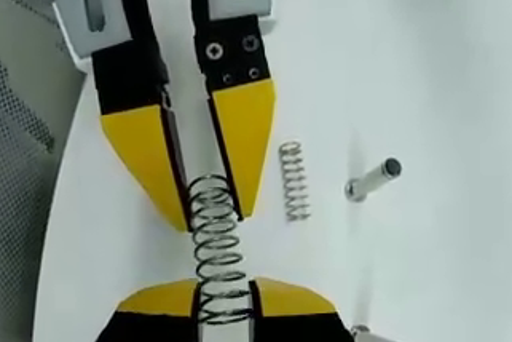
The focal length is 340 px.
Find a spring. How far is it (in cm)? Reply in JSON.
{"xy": [291, 152], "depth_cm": 23.1}
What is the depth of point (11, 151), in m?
0.262
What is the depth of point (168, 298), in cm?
9.6
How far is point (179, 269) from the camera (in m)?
0.203
